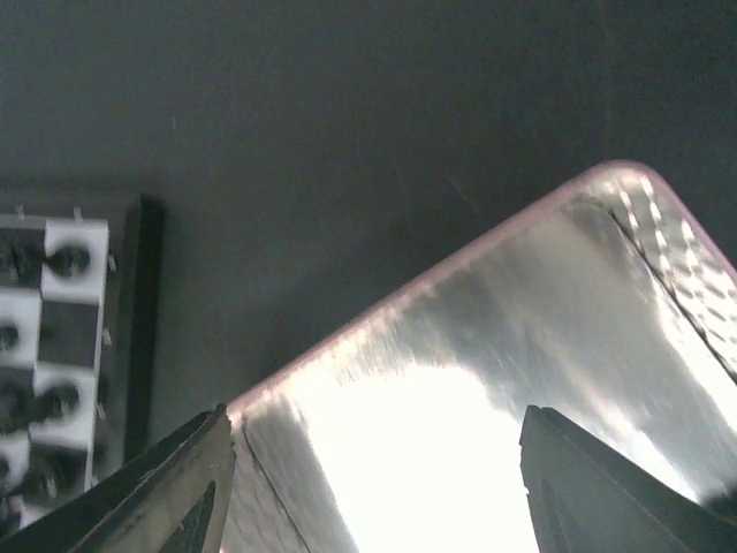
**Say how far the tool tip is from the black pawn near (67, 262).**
The separation between the fingertips and the black pawn near (67, 262) measures 163 millimeters.

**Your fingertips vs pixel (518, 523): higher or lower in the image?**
In the image, the fingertips appear higher than pixel (518, 523).

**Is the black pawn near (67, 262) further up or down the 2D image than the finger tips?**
In the 2D image, the black pawn near (67, 262) appears further up.

